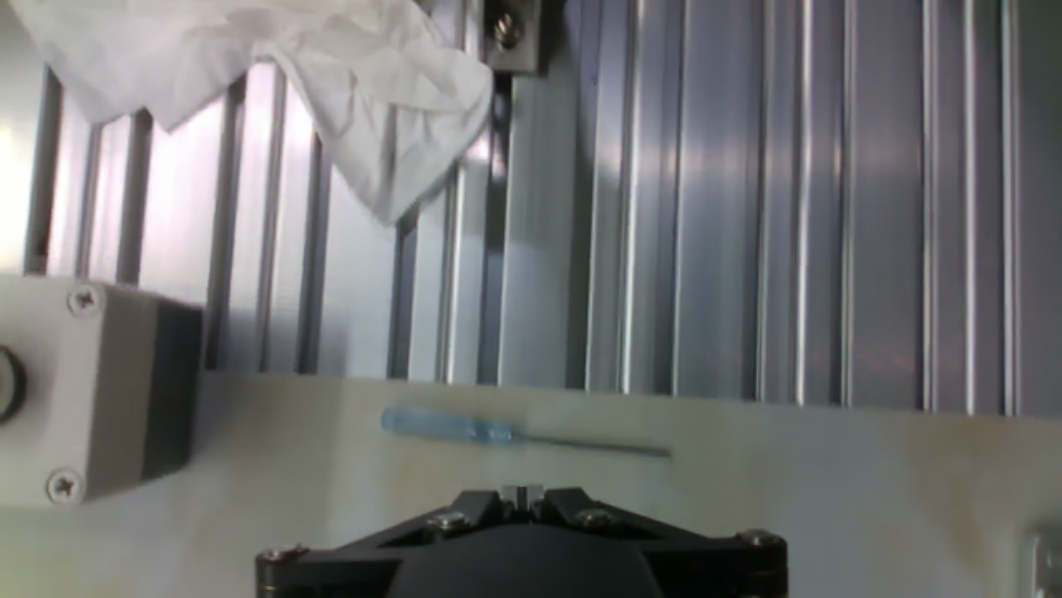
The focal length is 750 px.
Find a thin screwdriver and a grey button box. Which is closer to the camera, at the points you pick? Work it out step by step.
Thin screwdriver: at (518, 436), depth: about 33.1 cm
Grey button box: at (92, 391), depth: about 24.4 cm
Depths: 24.4 < 33.1
Closer: grey button box
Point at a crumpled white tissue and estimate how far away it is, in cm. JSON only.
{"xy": [316, 83], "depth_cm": 33.5}
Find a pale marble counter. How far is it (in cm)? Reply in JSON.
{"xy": [863, 497], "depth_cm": 33.6}
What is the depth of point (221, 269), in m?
0.332
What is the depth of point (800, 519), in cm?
33.4
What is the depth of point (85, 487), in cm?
24.2
